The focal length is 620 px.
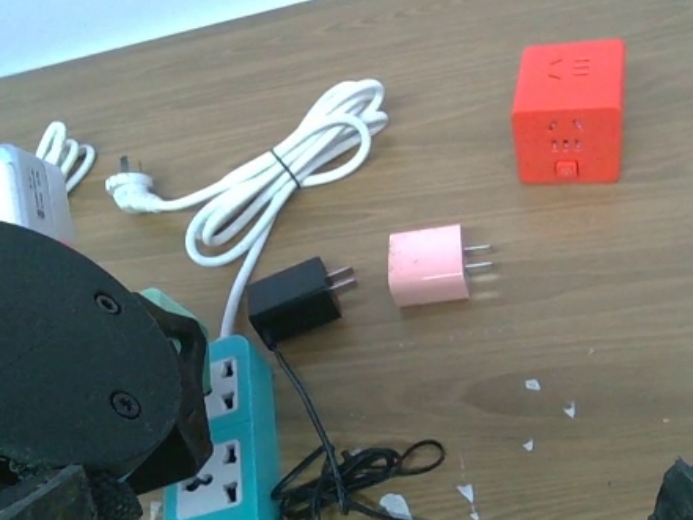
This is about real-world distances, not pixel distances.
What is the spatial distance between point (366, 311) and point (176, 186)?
218mm

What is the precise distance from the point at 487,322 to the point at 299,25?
384mm

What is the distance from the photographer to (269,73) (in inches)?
21.99

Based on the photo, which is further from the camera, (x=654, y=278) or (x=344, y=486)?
(x=654, y=278)

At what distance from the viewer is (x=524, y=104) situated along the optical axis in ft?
1.135

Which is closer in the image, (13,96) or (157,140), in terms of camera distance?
(157,140)

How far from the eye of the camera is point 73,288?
0.410ft

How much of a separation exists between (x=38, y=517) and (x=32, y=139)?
62.1 cm

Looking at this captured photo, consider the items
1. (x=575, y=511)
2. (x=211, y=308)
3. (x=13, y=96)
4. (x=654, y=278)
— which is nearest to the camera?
(x=575, y=511)

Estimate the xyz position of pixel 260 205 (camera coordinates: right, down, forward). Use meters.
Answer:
(-0.059, -0.038, 0.431)

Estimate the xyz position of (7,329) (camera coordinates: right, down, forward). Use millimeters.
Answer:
(-58, 12, 107)

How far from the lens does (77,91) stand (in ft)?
2.139

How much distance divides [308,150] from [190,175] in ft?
0.417

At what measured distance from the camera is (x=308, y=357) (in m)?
0.358

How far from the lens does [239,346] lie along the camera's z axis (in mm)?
339

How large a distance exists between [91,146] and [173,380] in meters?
0.491

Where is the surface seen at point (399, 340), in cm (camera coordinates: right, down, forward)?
(3.0, 4.6, 34.6)

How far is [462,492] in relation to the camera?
0.282 meters

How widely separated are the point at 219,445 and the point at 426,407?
107 mm

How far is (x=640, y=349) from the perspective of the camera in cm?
29.8

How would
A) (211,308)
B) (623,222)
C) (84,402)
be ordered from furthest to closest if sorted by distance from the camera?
(211,308) > (623,222) > (84,402)

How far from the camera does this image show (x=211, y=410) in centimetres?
31.9

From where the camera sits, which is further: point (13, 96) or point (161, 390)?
point (13, 96)
